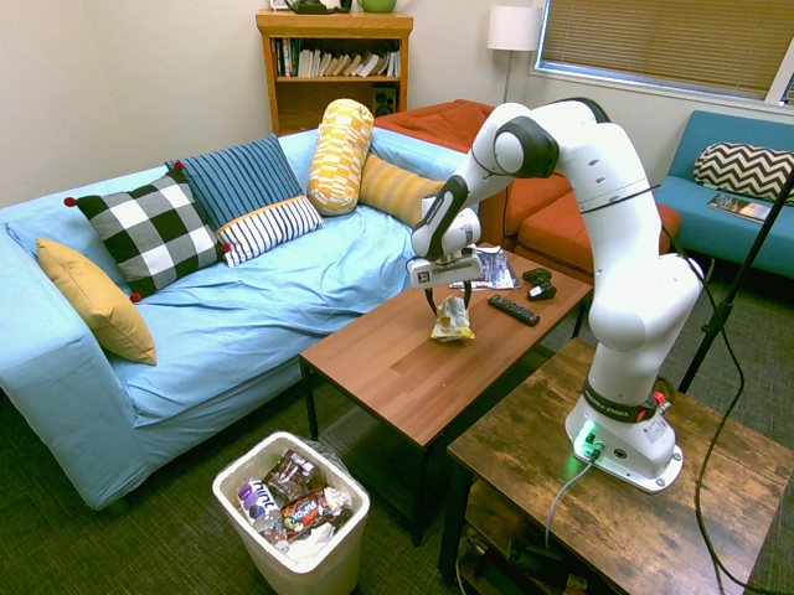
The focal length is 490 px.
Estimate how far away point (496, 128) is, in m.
0.913
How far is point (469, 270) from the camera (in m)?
1.335
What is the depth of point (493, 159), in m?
0.949
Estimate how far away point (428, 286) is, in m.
1.347
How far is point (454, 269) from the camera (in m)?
1.332
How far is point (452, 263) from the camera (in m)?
1.312
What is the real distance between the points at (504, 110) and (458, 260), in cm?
47.7
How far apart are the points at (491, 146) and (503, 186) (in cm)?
9.9
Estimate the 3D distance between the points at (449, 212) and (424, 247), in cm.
12.2
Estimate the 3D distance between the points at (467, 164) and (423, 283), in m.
0.412
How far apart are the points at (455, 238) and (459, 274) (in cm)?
19.9
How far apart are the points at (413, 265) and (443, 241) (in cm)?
21.0
